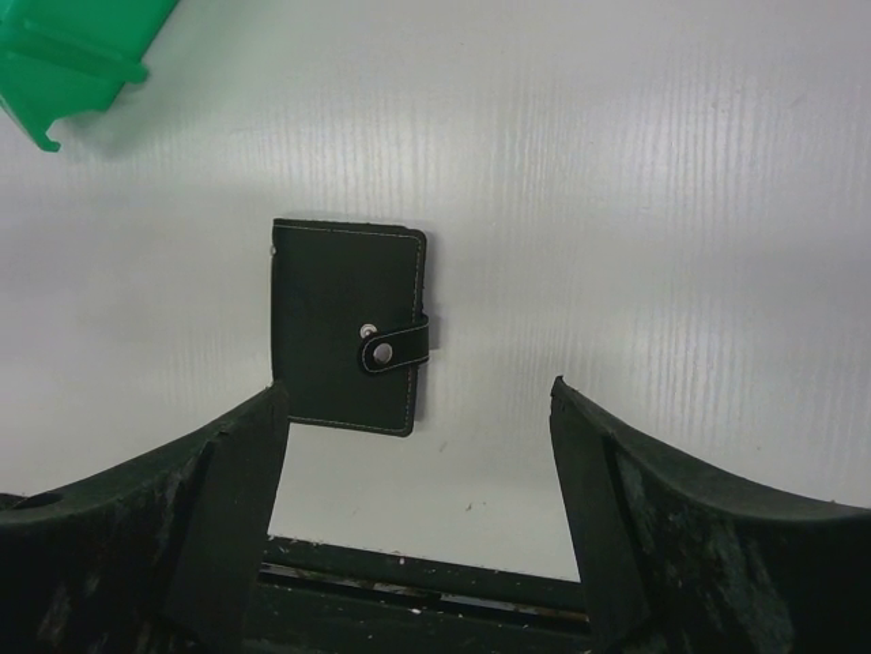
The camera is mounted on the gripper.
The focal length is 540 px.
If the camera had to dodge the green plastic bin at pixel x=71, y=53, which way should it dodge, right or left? right
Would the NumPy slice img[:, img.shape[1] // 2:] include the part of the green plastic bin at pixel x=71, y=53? no
